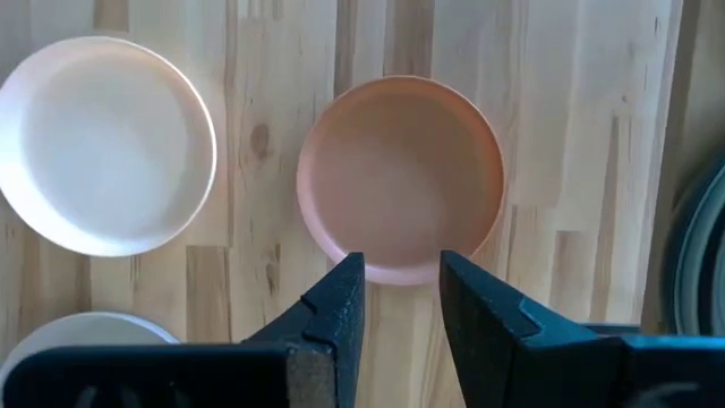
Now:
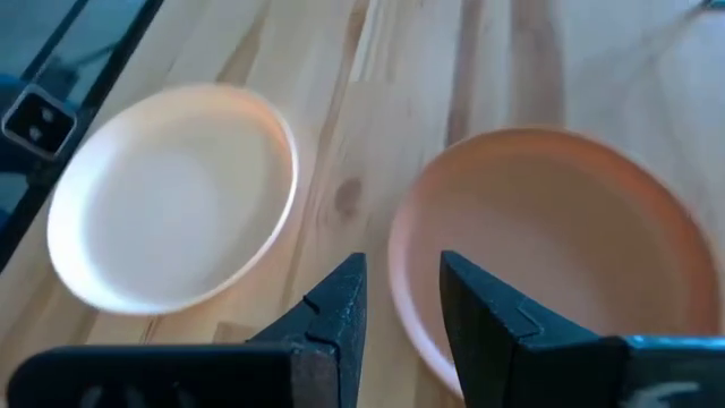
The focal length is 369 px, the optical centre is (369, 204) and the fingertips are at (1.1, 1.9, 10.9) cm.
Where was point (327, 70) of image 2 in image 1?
[212, 3]
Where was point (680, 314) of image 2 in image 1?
[481, 216]
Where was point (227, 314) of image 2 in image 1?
[190, 239]
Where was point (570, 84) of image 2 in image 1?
[438, 15]
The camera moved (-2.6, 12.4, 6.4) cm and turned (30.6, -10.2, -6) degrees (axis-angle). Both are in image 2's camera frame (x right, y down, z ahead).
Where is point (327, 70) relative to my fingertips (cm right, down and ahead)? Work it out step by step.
Same point in image 1: (212, 3)
Lens distortion: small
With the camera's turn undone = (212, 3) rotated by (-30.6, 10.2, 6) degrees = (309, 212)
Disparity in y = 212 - 70 = 142 px
Pixels from centre = 212 - 204 = 8 px
Depth = (focal length · move down - pixels from centre · move ahead) / disparity = (369 · 12.4 - 8 · 6.4) / 142 = (4575.6 - 51.2) / 142 = 4524.4 / 142 = 31.9 cm
Right of the camera = (x - centre x) · depth / focal length = (327 - 369) · 31.9 / 369 = -3.6 cm
Down from the camera = (y - centre y) · depth / focal length = (70 - 204) · 31.9 / 369 = -11.6 cm
Offset = (right, down, depth) - fingertips = (-3.6, -11.6, 31.9) - (1.1, 1.9, 10.9) = (-4.7, -13.5, 21.0) cm
Would the fingertips close on that exact spot? no
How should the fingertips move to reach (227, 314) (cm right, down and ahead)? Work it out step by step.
Same point in image 1: (190, 239)
Lens distortion: small
With the camera's turn undone = (190, 239) rotated by (-30.6, 10.2, 6) degrees = (225, 439)
Disparity in y = 439 - 314 = 125 px
Pixels from centre = 439 - 204 = 235 px
Depth = (focal length · move down - pixels from centre · move ahead) / disparity = (369 · 12.4 - 235 · 6.4) / 125 = (4575.6 - 1504) / 125 = 3071.6 / 125 = 24.6 cm
Right of the camera = (x - centre x) · depth / focal length = (227 - 369) · 24.6 / 369 = -9.5 cm
Down from the camera = (y - centre y) · depth / focal length = (314 - 204) · 24.6 / 369 = 7.3 cm
Offset = (right, down, depth) - fingertips = (-9.5, 7.3, 24.6) - (1.1, 1.9, 10.9) = (-10.6, 5.4, 13.7) cm
Would the fingertips close on that exact spot? no
